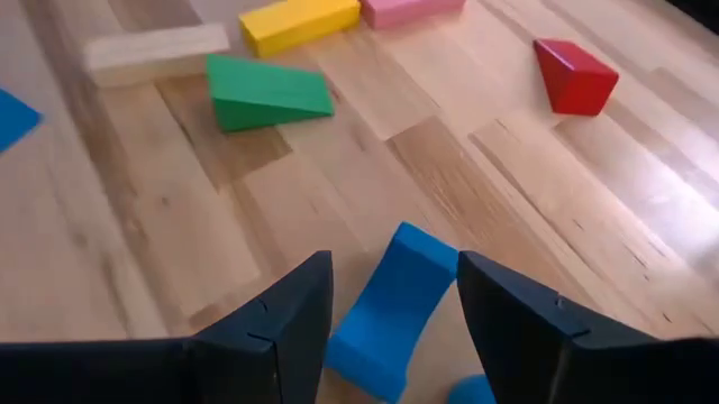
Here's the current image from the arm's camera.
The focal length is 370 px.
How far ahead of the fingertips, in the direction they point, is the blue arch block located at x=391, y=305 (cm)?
The blue arch block located at x=391, y=305: 2.9 centimeters.

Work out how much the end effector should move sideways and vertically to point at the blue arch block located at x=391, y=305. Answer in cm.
Adjust 0.1 centimeters to the left and 3.6 centimeters down.

